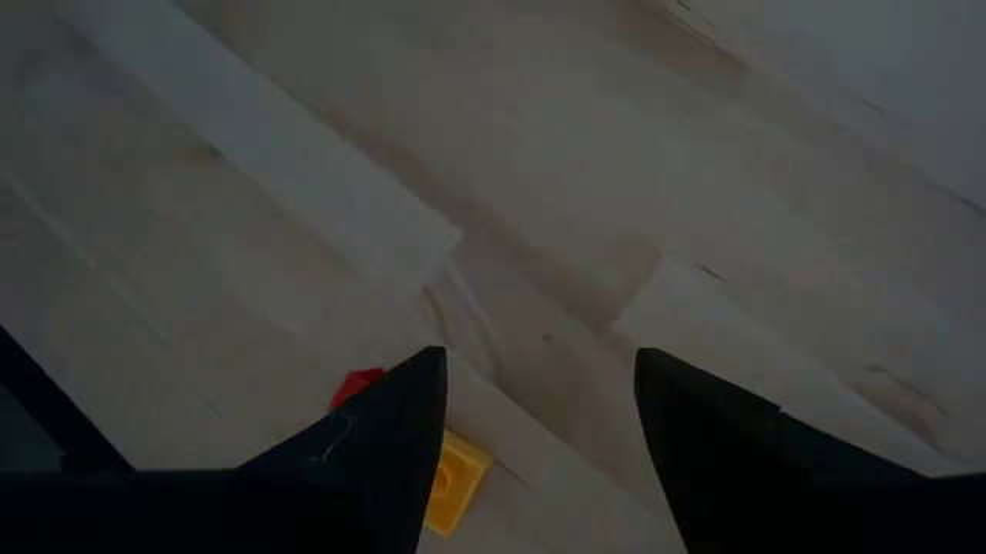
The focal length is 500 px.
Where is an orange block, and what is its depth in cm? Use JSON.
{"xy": [464, 462], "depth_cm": 20.2}
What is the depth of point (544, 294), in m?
0.228
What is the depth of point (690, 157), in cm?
22.5
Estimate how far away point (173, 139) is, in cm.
27.2
